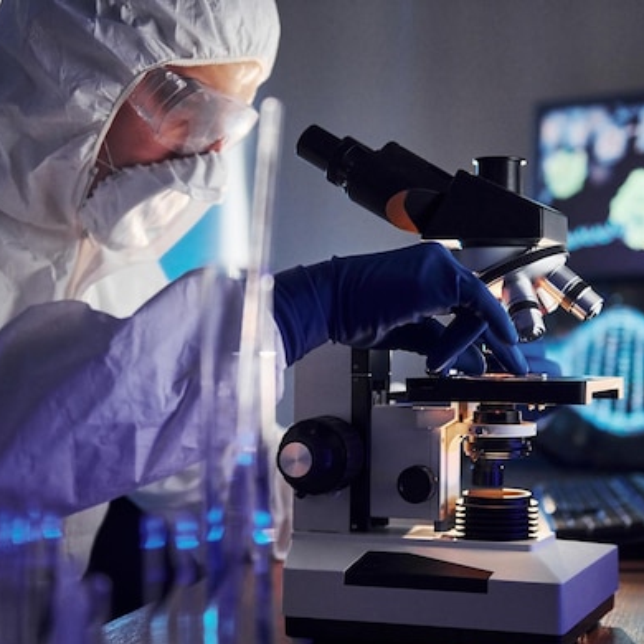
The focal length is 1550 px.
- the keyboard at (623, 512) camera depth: 137.2 centimetres
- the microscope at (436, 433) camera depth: 108.2 centimetres
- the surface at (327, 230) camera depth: 156.0 centimetres
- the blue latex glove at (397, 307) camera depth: 110.7 centimetres
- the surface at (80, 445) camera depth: 103.2 centimetres
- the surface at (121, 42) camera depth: 127.1 centimetres
